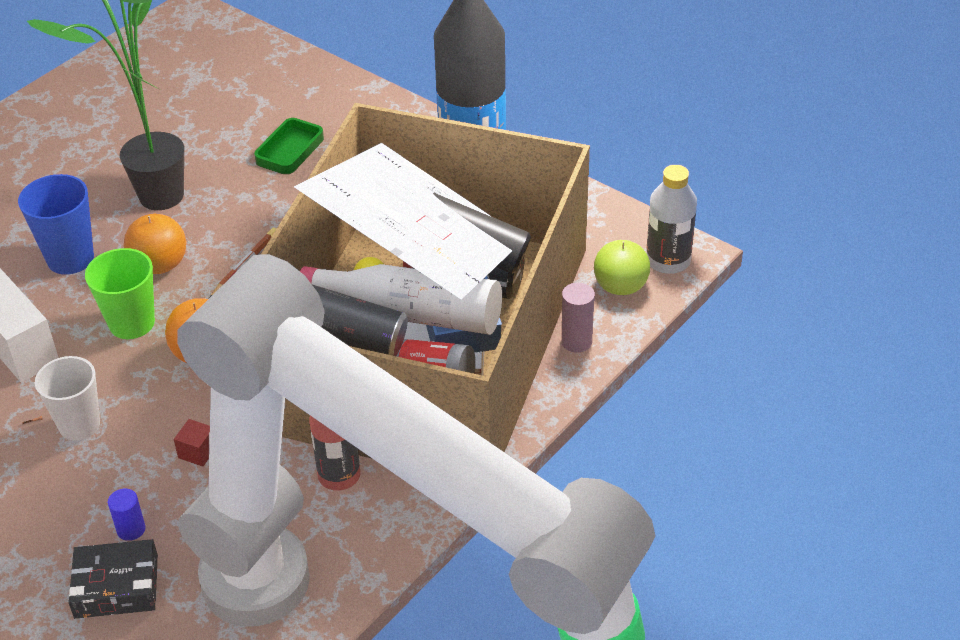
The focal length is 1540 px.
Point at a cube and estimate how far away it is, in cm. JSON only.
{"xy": [193, 442], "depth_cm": 169.3}
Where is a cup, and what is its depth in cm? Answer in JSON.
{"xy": [123, 291], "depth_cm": 178.7}
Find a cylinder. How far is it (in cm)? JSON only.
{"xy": [577, 317], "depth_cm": 178.3}
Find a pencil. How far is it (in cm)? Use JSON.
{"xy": [253, 251], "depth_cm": 194.7}
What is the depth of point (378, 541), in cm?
163.3
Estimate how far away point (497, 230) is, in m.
1.800
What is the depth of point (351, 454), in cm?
165.4
